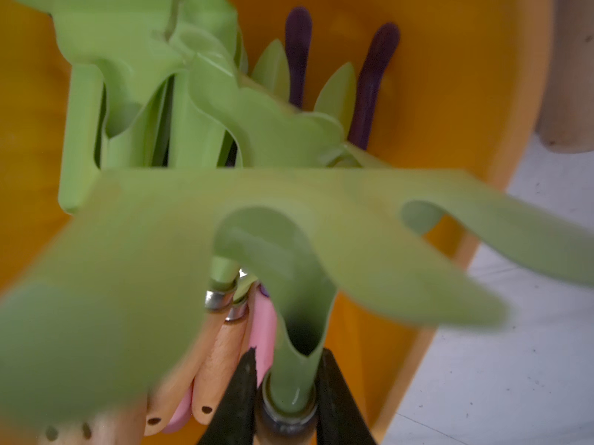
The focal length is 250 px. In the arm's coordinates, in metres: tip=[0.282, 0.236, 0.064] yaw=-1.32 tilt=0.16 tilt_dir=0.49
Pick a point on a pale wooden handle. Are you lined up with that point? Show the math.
Pale wooden handle: at (582, 116)
Spot straight below the gripper: (290, 364)
Offset right in the image ≈ 0.106 m
Offset up in the image ≈ 0.084 m
Image right, in the arm's axes = (cos(yaw), sin(yaw)) = (cos(-1.32), sin(-1.32)) = (0.248, -0.969)
Image up, in the arm's axes = (-sin(yaw), cos(yaw)) = (0.969, 0.248)
Move = offset right × image right + offset up × image up = 0.106 × (0.248, -0.969) + 0.084 × (0.969, 0.248) = (0.108, -0.082) m
Goal = tip + move = (0.282, 0.236) + (0.108, -0.082) = (0.390, 0.154) m
Length of the move = √(0.108² + (-0.082)²) = 0.136 m
Lined up (within 0.02 m)? 0.136 ≥ 0.02, so no
